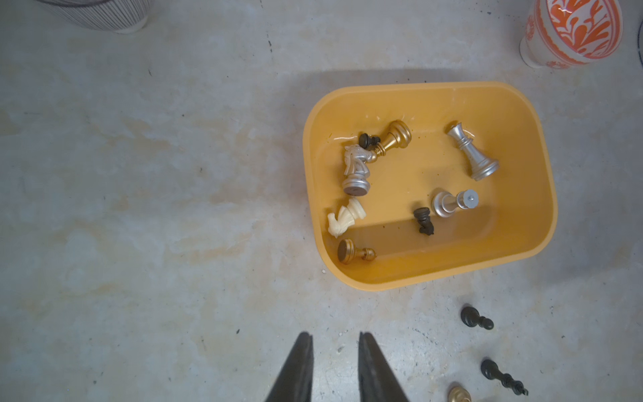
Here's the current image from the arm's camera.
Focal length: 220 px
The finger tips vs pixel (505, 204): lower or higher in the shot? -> Lower.
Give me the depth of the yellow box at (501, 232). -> Roughly 25.7 cm.
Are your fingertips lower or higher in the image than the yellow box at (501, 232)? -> Lower.
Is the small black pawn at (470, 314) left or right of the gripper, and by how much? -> Right 16.0 cm.
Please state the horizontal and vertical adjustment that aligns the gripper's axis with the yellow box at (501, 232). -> Right 19.8 cm / down 4.9 cm.
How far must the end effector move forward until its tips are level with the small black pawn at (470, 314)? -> Roughly 11.4 cm.
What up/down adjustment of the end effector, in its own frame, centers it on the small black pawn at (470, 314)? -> Down 12.4 cm.
